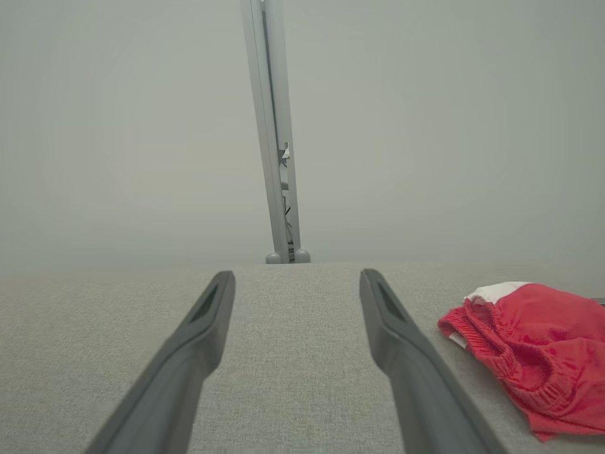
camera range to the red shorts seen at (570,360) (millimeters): 227
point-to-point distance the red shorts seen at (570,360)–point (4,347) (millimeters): 546
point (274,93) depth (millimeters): 652
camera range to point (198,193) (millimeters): 731
